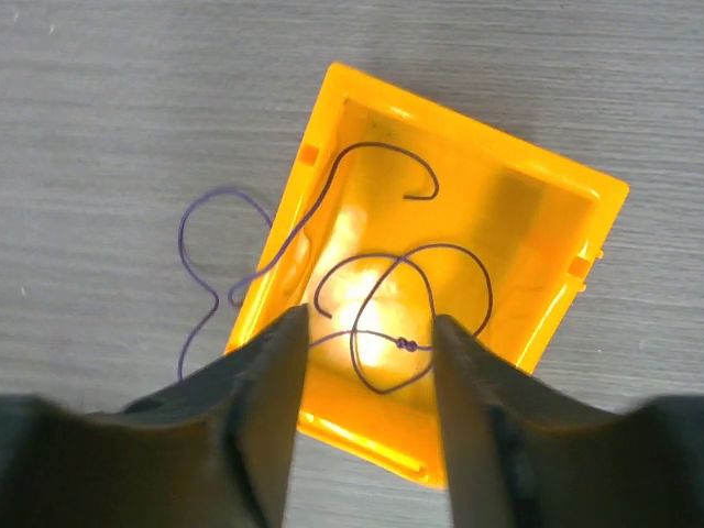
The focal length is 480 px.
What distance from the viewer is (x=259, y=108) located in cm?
25.8

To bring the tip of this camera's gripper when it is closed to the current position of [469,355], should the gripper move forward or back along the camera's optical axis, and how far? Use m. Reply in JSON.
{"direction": "back", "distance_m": 0.048}

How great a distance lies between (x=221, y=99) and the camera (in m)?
0.260

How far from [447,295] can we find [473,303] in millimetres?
15

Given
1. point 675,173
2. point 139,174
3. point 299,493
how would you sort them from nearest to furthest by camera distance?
point 675,173, point 139,174, point 299,493

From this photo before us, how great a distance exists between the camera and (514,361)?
191 millimetres

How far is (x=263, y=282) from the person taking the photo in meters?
0.194

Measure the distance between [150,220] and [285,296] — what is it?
0.112 meters

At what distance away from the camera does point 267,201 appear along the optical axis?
0.268m

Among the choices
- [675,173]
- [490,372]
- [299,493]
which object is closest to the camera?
[490,372]

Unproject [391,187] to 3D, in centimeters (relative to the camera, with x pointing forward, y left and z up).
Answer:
(25.4, -2.1, 4.1)

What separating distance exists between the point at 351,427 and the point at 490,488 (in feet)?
0.602

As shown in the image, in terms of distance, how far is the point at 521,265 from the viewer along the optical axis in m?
0.241

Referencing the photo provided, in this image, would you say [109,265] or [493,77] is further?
[109,265]

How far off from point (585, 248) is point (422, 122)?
77 mm

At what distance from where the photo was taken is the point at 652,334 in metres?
0.252

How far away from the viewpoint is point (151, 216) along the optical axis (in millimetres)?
279

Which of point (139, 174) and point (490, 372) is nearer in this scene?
point (490, 372)

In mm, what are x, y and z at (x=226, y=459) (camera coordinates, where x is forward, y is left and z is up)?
(69, 18, -28)

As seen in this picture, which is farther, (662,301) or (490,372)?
(662,301)

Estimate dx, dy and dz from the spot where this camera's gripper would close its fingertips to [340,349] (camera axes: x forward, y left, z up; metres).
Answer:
(0.128, 0.012, -0.032)

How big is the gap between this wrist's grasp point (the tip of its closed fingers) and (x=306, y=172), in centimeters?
6.5

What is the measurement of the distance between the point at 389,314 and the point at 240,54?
0.161 metres

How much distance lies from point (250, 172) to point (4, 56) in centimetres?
15.0

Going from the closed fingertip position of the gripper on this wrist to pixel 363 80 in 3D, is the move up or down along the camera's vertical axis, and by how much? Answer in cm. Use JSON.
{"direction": "up", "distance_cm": 8.4}

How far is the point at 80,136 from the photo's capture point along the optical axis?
0.275 metres

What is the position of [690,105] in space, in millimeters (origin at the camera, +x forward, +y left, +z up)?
(227, -169, 79)
